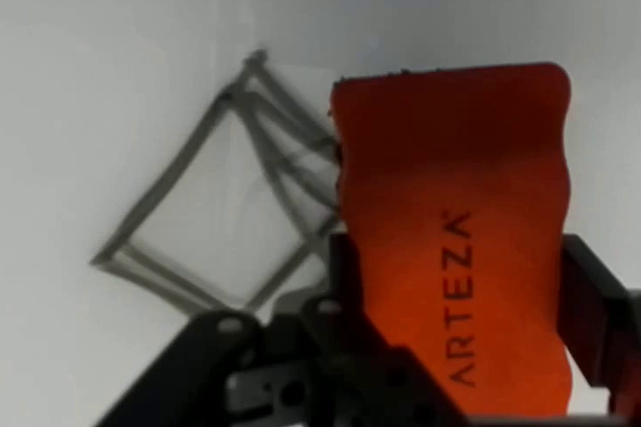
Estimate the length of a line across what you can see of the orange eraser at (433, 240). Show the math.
True span ≈ 5.1 cm
Edge pixels: (351, 240), (560, 240)
Apparent span = 560 - 351 = 209 px
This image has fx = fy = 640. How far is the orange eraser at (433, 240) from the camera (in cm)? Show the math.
Distance from the camera = focal length · true span / apparent span = 640 · 5.1 / 209 = 15.6 cm
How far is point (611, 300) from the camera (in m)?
0.131
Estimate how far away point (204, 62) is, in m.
0.215
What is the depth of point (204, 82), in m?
0.216
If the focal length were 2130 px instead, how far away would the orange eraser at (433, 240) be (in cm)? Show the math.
Distance from the camera = focal length · true span / apparent span = 2130 · 5.1 / 209 = 52.0 cm
